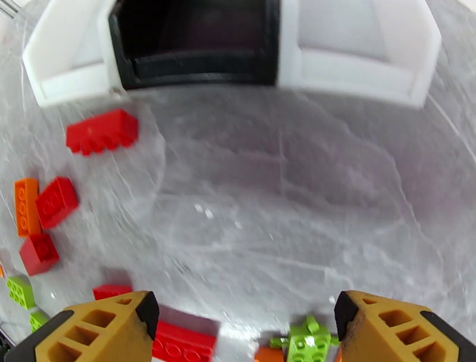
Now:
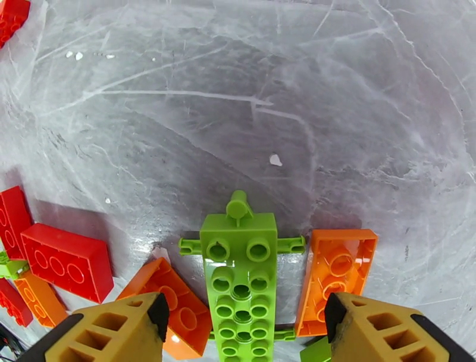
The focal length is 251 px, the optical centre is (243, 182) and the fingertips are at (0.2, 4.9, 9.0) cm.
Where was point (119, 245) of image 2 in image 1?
[225, 340]
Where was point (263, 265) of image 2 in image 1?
[321, 352]
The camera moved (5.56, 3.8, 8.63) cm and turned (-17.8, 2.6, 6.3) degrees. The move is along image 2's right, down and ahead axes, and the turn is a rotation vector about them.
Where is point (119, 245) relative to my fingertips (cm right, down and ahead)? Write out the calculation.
Match in image 1: (225, 340)
Lens distortion: too large to triangulate
Depth ≈ 12.4 cm
Right of the camera ≈ -7.0 cm
Down from the camera ≈ 3.5 cm
From the fingertips = (right, down, depth) - fingertips = (-7.0, 3.5, 12.4) - (0.2, 4.9, 9.0) = (-7.2, -1.4, 3.4) cm
Between the fingers? no
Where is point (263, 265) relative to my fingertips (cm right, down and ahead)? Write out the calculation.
Match in image 1: (321, 352)
Lens distortion: too large to triangulate
Depth ≈ 9.8 cm
Right of the camera = (x - centre x) * depth / focal length = (263 - 243) * 9.8 / 251 = 0.8 cm
Down from the camera = (y - centre y) * depth / focal length = (265 - 182) * 9.8 / 251 = 3.2 cm
From the fingertips = (right, down, depth) - fingertips = (0.8, 3.2, 9.8) - (0.2, 4.9, 9.0) = (0.6, -1.7, 0.8) cm
Between the fingers? maybe
